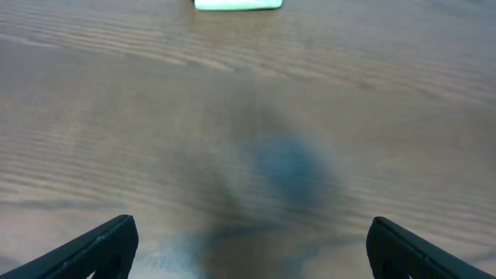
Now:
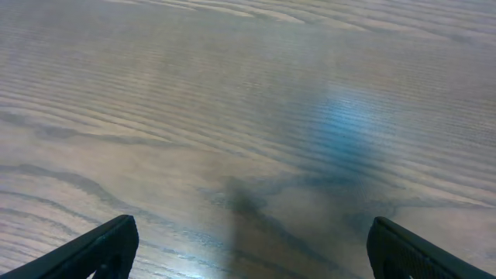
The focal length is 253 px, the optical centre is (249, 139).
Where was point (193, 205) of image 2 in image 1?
hidden
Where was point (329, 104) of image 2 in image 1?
[258, 151]
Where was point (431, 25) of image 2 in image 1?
[342, 73]
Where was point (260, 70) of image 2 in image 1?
[192, 120]
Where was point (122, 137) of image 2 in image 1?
[45, 202]
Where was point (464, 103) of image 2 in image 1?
[370, 144]
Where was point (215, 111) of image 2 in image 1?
[148, 166]
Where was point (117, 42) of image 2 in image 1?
[37, 92]
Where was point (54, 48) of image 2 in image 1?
out of view
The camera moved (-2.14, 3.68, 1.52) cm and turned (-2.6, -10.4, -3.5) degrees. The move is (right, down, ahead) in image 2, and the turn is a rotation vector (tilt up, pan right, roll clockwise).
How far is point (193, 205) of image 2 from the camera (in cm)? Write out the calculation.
Same point in image 1: hidden, so can't triangulate
Estimated depth ≈ 20.6 cm
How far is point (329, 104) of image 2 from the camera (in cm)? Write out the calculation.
Same point in image 1: (258, 151)
Lens distortion: small
With the camera's turn undone = (258, 151) rotated by (2.6, 10.4, 3.5) degrees = (304, 142)
Disparity in y = 142 − 104 = 38 px
Pixels from centre = 142 − 139 = 3 px
Depth = (focal length × move down − pixels from centre × move ahead) / disparity = (253 × 3.68 − 3 × 1.52) / 38 = (931.04 − 4.56) / 38 = 926.48 / 38 = 24.4 cm
